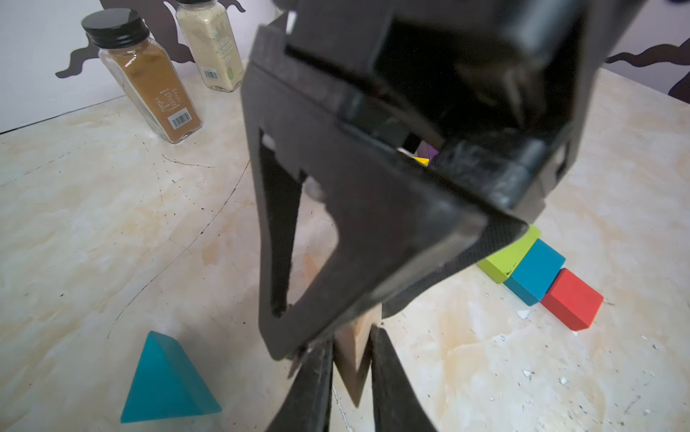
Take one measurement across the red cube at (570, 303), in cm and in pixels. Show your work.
Actual size ≈ 3.4 cm
Opposite edges: (559, 319), (586, 283)
Apparent size = √((586 - 559)² + (319 - 283)²) = 45 px
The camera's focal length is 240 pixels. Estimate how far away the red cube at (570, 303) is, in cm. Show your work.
Depth = focal length · actual size / apparent size = 240 · 3.4 / 45 = 18.1 cm
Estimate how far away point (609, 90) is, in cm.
38.0
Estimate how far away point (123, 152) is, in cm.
26.1
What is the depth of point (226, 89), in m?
0.33
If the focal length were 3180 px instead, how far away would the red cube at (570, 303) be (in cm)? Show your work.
Depth = focal length · actual size / apparent size = 3180 · 3.4 / 45 = 240.3 cm
